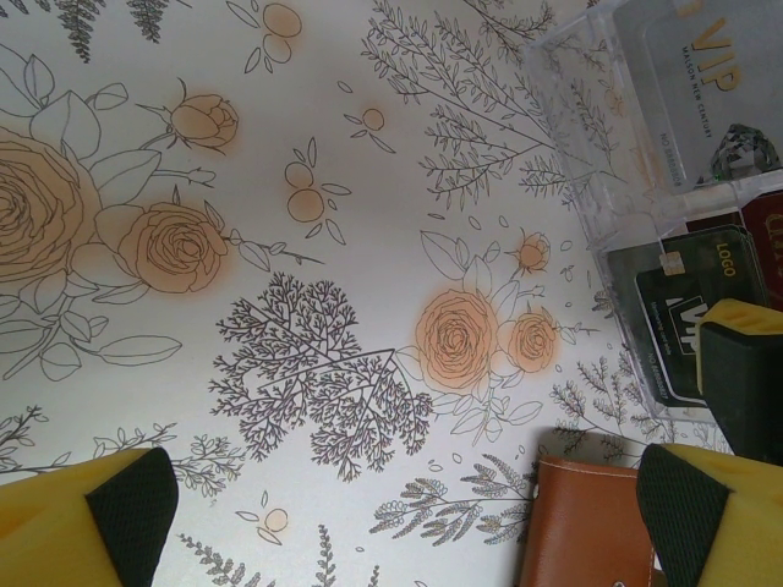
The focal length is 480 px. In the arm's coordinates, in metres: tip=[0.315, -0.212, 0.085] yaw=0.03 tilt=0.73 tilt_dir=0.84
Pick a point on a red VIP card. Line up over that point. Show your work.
Red VIP card: pixel (762, 214)
Where the gripper would land: (288, 412)
Gap right in the image: about 0.186 m
Gap up in the image: about 0.072 m
Image right, in the arm's axes = (cos(yaw), sin(yaw)) = (cos(0.03), sin(0.03)) = (1.000, 0.030)
Image up, in the arm's axes = (-sin(yaw), cos(yaw)) = (-0.030, 1.000)
Move = gap right * image right + gap up * image up = 0.186 * (1.000, 0.030) + 0.072 * (-0.030, 1.000) = (0.184, 0.078) m
New position = tip + move = (0.315, -0.212) + (0.184, 0.078) = (0.499, -0.134) m
Length of the move = sqrt(0.184^2 + 0.078^2) = 0.200 m
Already lined up (within 0.02 m)? 0.200 >= 0.02, so no
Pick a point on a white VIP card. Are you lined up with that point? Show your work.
White VIP card: pixel (705, 58)
Where the gripper would land: (288, 412)
Gap right in the image: about 0.149 m
Gap up in the image: about 0.132 m
Image right, in the arm's axes = (cos(yaw), sin(yaw)) = (cos(0.03), sin(0.03)) = (1.000, 0.030)
Image up, in the arm's axes = (-sin(yaw), cos(yaw)) = (-0.030, 1.000)
Move = gap right * image right + gap up * image up = 0.149 * (1.000, 0.030) + 0.132 * (-0.030, 1.000) = (0.145, 0.136) m
New position = tip + move = (0.315, -0.212) + (0.145, 0.136) = (0.460, -0.076) m
Length of the move = sqrt(0.145^2 + 0.136^2) = 0.199 m
Lined up (within 0.02 m)? 0.199 >= 0.02, so no
